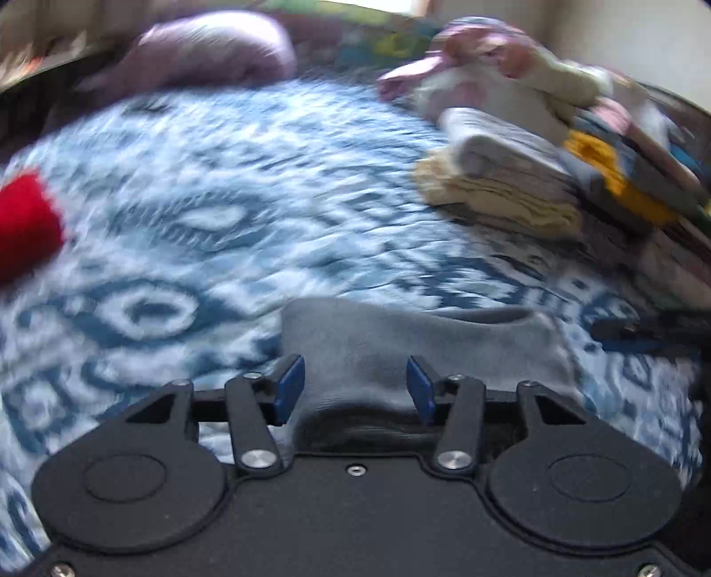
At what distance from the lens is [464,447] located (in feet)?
0.203

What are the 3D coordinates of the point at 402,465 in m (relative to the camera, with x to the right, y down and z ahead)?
(0.009, 0.036, 0.059)

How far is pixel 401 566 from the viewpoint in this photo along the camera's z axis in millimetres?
35

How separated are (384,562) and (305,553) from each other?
1.2 centimetres

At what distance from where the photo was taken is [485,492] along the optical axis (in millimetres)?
48

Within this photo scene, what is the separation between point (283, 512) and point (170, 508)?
20 mm

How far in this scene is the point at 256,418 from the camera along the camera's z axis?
75 mm

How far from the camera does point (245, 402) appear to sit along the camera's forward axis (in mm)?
82

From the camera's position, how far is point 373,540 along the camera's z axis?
40mm

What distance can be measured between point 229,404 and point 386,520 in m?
0.054

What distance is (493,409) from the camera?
0.086 meters

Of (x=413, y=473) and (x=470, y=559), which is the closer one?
(x=470, y=559)

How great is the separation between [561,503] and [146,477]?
7.5 cm

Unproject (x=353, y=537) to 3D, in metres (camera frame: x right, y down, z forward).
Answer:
(-0.001, 0.039, 0.040)

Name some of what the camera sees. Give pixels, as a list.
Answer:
- grey garment [400,341]

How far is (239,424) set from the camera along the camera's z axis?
7.1 cm
